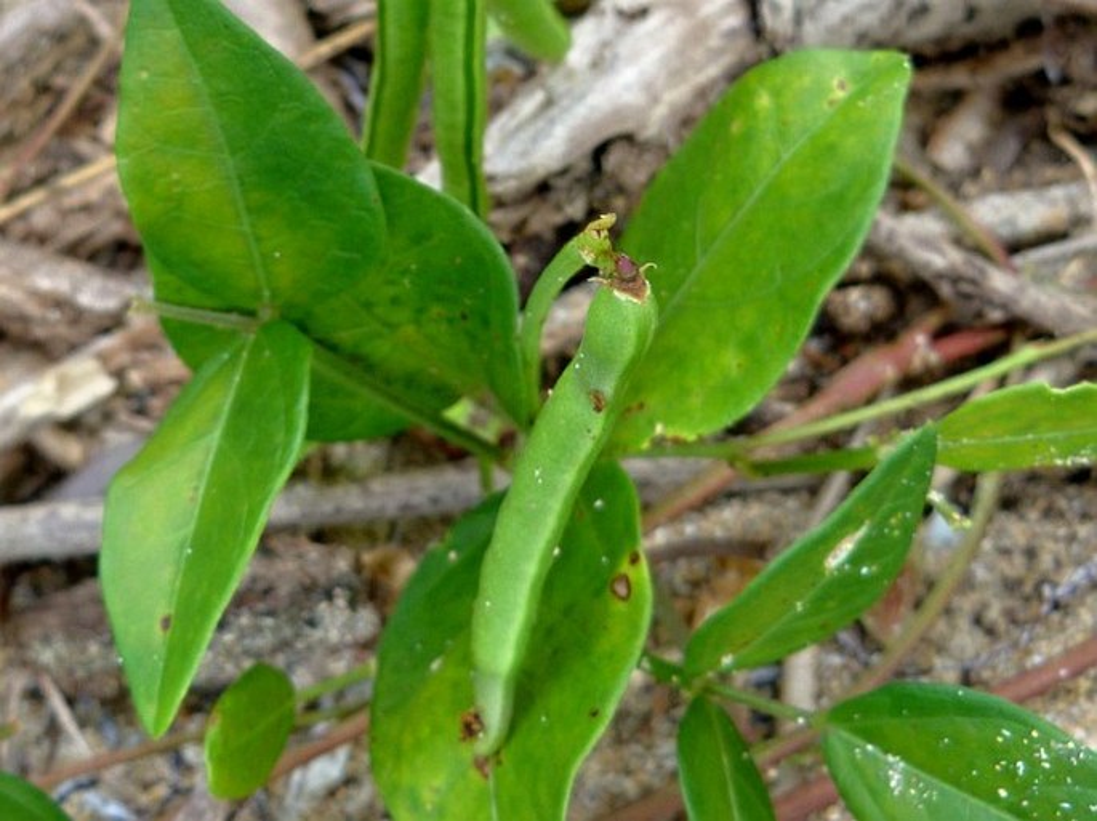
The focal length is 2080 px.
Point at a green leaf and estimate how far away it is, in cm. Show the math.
Pixel: (199, 511)
Opposite edges: (138, 712), (276, 322)
Size in the image = sqrt((276 - 138)^2 + (712 - 322)^2) = 414 px
True size ≈ 5.7 cm
Depth = focal length * true size / size in the image = 2080 * 5.7 / 414 = 28.6 cm
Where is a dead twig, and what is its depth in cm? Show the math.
Pixel: (979, 280)
Opposite edges: (870, 232), (1092, 327)
Size in the image = sqrt((1092 - 870)^2 + (327 - 232)^2) = 241 px
True size ≈ 4.3 cm
Depth = focal length * true size / size in the image = 2080 * 4.3 / 241 = 37.1 cm
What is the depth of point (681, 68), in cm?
37.7
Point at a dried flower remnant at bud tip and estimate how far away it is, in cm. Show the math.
Pixel: (612, 261)
Opposite edges: (586, 226), (642, 301)
Size in the image = sqrt((642 - 586)^2 + (301 - 226)^2) = 94 px
True size ≈ 1.1 cm
Depth = focal length * true size / size in the image = 2080 * 1.1 / 94 = 24.3 cm
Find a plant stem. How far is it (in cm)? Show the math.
Pixel: (939, 589)
Opposite edges: (862, 692), (1000, 474)
Size in the image = sqrt((1000 - 862)^2 + (692 - 474)^2) = 258 px
True size ≈ 4.4 cm
Depth = focal length * true size / size in the image = 2080 * 4.4 / 258 = 35.5 cm
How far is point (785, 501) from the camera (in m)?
0.373
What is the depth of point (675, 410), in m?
0.311
